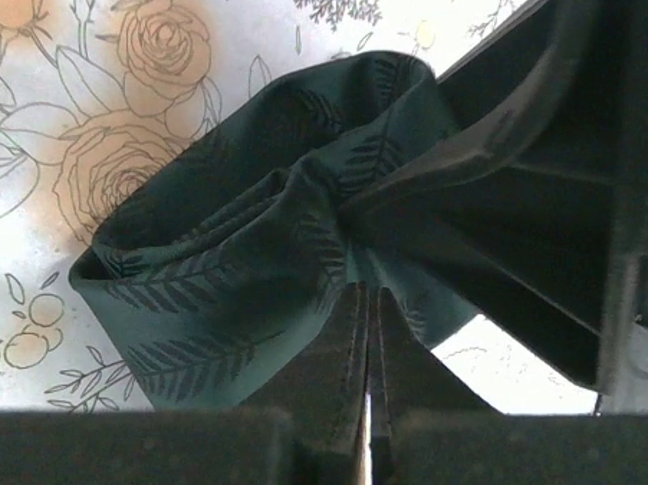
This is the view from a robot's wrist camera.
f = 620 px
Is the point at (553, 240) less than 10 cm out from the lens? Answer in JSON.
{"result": false}

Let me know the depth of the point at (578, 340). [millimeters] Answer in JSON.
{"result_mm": 131}

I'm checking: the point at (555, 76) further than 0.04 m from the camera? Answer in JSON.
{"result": true}

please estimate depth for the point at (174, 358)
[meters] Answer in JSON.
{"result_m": 0.149}

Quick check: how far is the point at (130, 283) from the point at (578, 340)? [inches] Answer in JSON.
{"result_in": 3.9}

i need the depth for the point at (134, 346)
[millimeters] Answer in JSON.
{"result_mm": 150}

